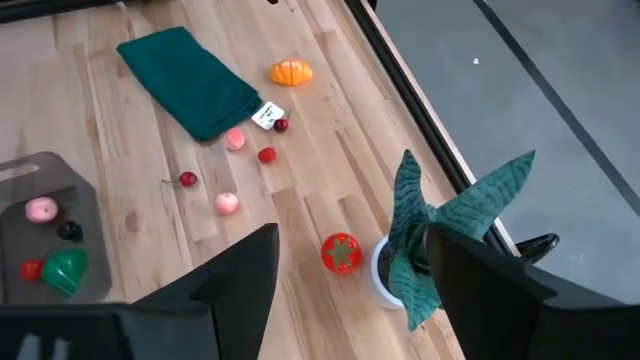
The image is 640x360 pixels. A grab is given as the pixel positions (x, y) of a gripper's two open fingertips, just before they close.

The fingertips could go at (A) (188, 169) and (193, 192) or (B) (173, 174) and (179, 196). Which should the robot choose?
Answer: A

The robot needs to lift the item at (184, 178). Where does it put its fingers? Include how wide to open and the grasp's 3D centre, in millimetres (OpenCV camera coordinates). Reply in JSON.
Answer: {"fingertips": [[187, 169], [192, 192]], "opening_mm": 39, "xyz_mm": [-205, 1, 486]}

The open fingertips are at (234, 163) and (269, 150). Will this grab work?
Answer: No

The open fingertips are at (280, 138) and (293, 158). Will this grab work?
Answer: No

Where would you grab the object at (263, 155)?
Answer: [[261, 147], [273, 168]]

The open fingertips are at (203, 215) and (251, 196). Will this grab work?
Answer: Yes

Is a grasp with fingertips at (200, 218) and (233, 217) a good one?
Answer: No

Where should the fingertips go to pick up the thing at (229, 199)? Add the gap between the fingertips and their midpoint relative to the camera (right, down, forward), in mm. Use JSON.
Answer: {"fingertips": [[211, 214], [243, 196]], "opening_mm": 52, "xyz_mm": [-144, 37, 475]}

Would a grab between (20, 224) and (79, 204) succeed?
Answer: Yes

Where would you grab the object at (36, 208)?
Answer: [[22, 216], [77, 212]]

